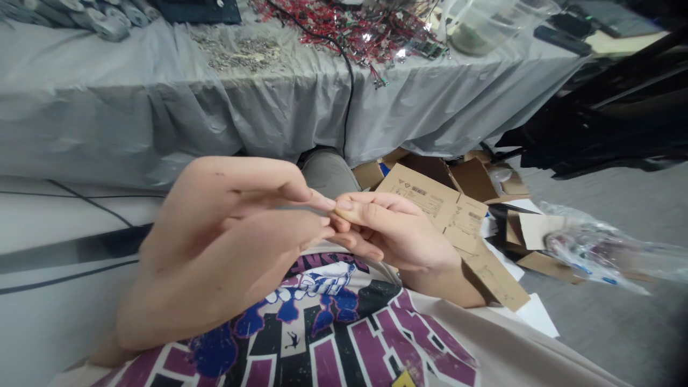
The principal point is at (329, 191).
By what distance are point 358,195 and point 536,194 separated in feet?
6.60

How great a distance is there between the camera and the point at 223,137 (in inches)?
15.23

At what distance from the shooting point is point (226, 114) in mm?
339

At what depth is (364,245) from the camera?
0.14 m

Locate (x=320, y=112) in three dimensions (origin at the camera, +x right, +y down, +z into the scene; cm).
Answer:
(-1.9, -22.7, 36.5)

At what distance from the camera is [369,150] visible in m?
0.63

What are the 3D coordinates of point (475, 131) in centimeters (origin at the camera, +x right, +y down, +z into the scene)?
(59.0, -32.4, 68.2)

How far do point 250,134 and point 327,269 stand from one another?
412 millimetres

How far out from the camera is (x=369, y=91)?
1.128ft

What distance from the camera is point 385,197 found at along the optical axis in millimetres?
151

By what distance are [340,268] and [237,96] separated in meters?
0.40

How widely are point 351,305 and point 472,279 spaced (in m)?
0.75

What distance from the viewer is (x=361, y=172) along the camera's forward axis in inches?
32.17

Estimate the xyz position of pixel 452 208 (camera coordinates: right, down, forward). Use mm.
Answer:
(571, 96, 783)

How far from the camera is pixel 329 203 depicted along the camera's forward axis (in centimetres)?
11.8

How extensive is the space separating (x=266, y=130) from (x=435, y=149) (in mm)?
804

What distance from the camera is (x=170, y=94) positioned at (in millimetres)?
240
